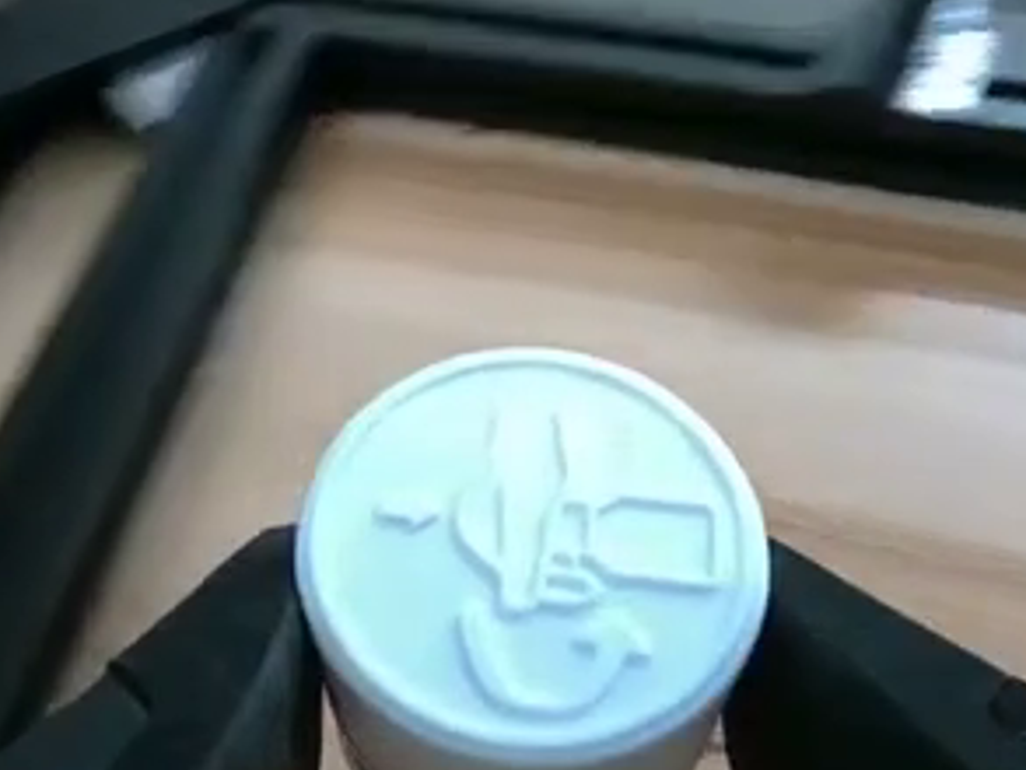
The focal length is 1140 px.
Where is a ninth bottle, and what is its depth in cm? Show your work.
Pixel: (530, 624)
Opposite edges: (298, 530), (709, 735)
Span in pixels = √((709 − 298)² + (735 − 530)²) = 459 px
Real span ≈ 3.5 cm
Depth = focal length × real span ÷ span in pixels = 1140 × 3.5 ÷ 459 = 8.7 cm
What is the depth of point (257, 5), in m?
0.22
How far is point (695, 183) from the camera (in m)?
0.21
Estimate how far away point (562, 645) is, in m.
0.08
